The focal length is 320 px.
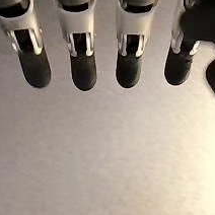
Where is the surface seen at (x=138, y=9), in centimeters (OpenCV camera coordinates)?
(1.2, -3.8, 13.6)

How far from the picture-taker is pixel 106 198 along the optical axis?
1.929ft

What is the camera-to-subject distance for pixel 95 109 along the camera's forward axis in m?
0.667

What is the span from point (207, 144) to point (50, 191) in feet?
1.039

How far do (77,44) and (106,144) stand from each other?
0.477 m

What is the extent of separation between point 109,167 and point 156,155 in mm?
93

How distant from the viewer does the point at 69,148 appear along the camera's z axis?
0.636 meters

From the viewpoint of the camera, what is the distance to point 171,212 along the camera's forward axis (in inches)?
22.32

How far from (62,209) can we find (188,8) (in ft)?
1.852

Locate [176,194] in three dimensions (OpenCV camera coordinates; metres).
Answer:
(0.129, 0.161, 0.581)

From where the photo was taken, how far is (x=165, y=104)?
65.9cm

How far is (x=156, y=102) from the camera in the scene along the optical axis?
66.1cm

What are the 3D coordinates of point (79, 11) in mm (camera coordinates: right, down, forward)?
(-12, -40, 144)

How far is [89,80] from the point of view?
18.8 cm

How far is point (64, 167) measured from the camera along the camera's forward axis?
620 millimetres

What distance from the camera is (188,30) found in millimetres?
77
